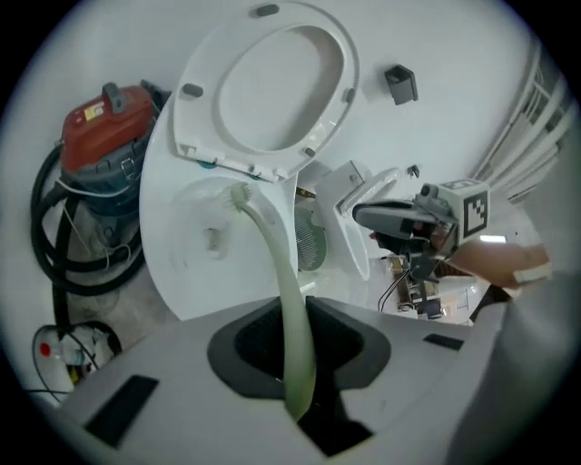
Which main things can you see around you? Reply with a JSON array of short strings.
["toilet", "toilet seat", "brush", "vacuum cleaner", "hose", "second gripper with a square marker"]
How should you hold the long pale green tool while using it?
Firmly by the handle, bristles down.
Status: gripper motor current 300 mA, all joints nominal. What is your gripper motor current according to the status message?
The gripper motor current is 300 mA.
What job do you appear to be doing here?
I appear to be scrubbing a toilet with a brush.
Looking at this photo, would you say pixel (308, 207) is nearer to the camera than the brush handle at (290, 291)?
no
If you measured from the camera, would pixel (341, 139) or pixel (281, 318) be closer?
pixel (281, 318)
